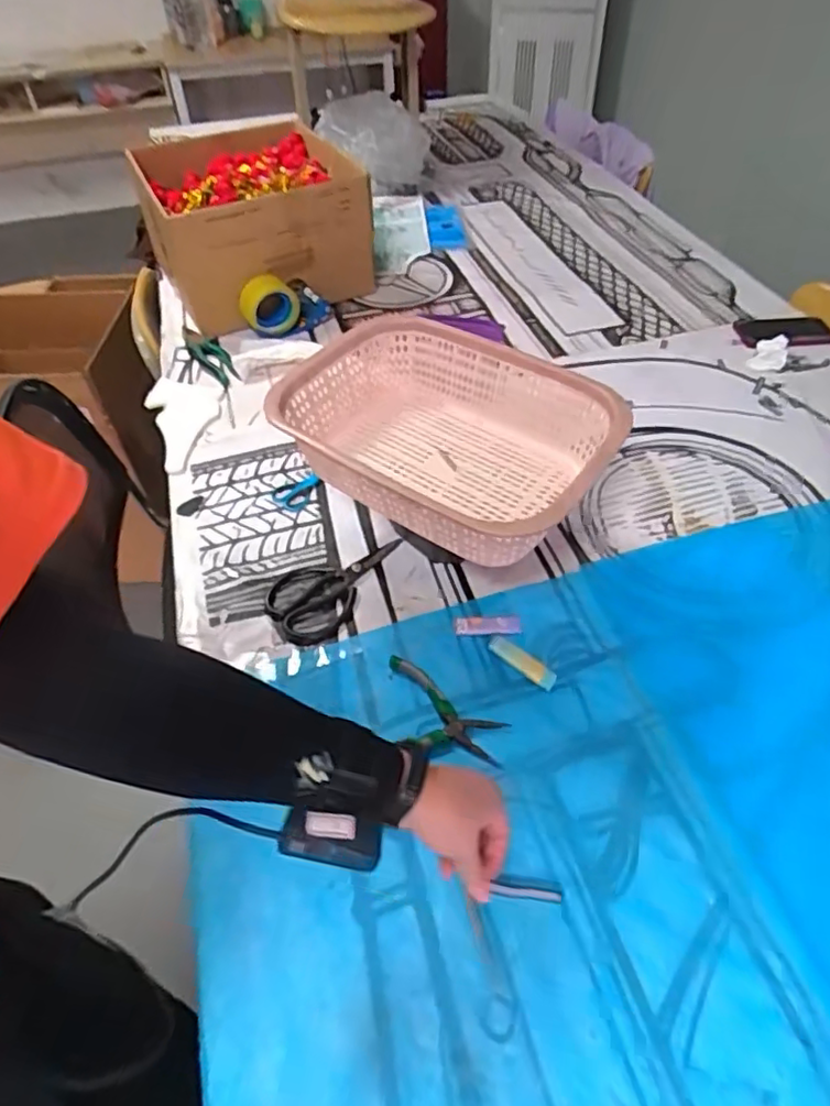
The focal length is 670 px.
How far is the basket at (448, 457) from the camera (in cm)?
79.2
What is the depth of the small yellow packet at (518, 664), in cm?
74.2
